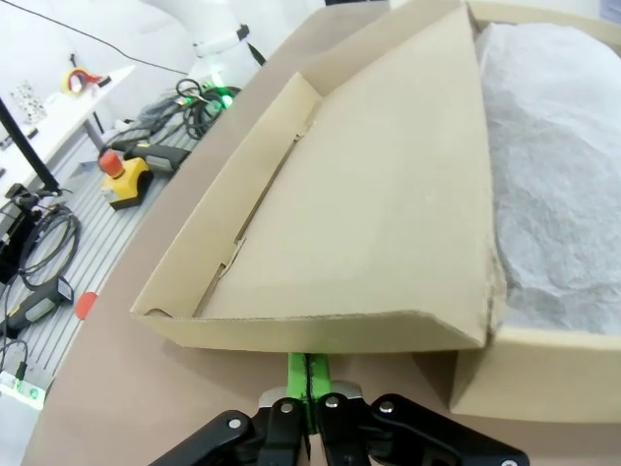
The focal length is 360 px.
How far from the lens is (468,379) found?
0.419 ft

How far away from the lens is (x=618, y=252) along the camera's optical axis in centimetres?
13.3

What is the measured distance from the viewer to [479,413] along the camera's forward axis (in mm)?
164

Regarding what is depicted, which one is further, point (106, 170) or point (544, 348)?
point (106, 170)

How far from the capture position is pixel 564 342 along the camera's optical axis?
83mm

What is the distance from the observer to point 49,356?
0.444m

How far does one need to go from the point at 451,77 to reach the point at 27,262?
2.877ft

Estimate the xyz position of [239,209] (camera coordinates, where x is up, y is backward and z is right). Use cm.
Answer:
(1.9, -29.3, -5.9)

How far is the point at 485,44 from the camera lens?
254 mm

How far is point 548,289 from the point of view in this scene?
143 mm

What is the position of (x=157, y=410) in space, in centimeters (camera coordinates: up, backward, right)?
(-12.9, -22.2, -11.1)

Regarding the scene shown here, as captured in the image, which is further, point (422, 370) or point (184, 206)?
point (184, 206)

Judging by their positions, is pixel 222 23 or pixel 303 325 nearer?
pixel 303 325

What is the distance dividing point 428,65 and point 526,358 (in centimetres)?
21.3

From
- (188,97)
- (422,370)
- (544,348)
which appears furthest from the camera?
(188,97)

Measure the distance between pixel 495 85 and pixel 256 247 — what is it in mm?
219

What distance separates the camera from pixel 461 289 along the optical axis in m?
0.100

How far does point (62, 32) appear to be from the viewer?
176.3cm

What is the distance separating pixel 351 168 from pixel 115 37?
2.385 metres

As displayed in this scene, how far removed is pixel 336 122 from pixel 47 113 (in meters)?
1.205

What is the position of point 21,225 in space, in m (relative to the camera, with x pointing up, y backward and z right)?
(0.024, -0.675, -0.709)

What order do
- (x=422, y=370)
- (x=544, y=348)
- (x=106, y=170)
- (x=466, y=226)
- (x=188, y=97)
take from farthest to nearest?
(x=188, y=97), (x=106, y=170), (x=422, y=370), (x=466, y=226), (x=544, y=348)

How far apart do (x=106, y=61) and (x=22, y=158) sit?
1.600 metres
